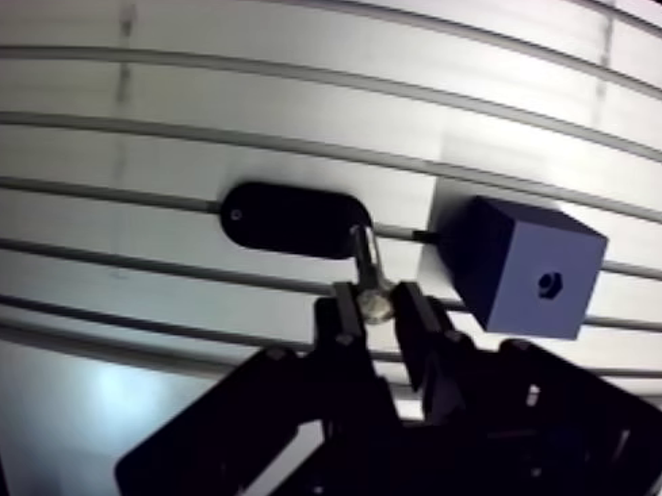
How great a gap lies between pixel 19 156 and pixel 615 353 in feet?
1.728

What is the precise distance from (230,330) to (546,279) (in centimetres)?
23.0

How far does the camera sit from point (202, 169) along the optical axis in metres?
0.345

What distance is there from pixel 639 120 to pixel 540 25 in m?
0.115

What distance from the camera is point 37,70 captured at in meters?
0.311

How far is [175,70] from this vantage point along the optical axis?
0.322 meters

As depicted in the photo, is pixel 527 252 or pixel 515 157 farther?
pixel 515 157

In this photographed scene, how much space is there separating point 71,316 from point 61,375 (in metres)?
0.051

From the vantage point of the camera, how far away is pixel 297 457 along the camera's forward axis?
41.3 centimetres

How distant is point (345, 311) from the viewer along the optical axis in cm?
15.6

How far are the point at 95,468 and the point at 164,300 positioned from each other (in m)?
0.187

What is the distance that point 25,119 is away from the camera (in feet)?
1.069

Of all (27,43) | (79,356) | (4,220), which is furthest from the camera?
(79,356)

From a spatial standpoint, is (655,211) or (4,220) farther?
(655,211)

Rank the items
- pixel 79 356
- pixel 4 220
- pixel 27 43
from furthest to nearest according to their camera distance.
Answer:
pixel 79 356 → pixel 4 220 → pixel 27 43

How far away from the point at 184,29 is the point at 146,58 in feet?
0.112

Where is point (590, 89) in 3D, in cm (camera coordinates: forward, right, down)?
(34.5, 19.9, -11.9)

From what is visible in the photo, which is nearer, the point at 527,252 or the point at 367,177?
the point at 527,252

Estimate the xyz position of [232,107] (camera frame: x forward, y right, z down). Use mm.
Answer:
(333, -65, -94)

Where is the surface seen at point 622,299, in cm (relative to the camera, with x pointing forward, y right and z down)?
(40.4, 25.7, 4.4)

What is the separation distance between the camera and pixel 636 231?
15.12 inches

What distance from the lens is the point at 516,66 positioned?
0.337m

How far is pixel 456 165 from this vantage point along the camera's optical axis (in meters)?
0.356
